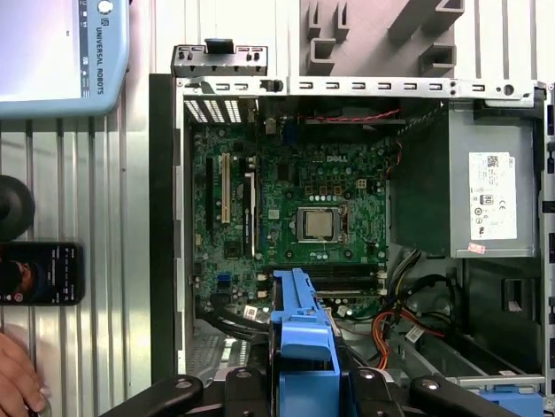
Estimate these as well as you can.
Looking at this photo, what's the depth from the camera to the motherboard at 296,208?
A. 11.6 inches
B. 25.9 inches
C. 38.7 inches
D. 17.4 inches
D.
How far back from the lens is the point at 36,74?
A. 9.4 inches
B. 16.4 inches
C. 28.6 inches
B.
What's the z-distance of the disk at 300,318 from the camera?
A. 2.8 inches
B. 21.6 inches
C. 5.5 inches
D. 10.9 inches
C.
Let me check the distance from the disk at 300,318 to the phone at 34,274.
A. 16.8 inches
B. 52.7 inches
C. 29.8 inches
A.
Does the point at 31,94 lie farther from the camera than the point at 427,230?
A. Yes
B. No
A.
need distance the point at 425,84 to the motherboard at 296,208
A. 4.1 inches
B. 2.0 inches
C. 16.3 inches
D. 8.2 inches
D.
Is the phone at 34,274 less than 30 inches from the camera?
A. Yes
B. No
A.
